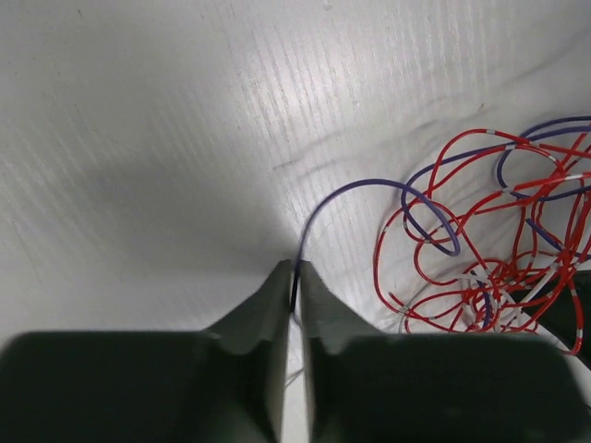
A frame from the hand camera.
(1) What is the depth value of point (40, 281), in cm?
Solution: 13.0 centimeters
(2) hey which is further back, point (216, 243) or point (106, 128)
Solution: point (216, 243)
(3) Do you think point (60, 153) or point (310, 212) is closer to the camera?
Solution: point (60, 153)
(4) If I'm looking through this camera, how far away is point (90, 195), in cm?
Solution: 12.4 centimeters
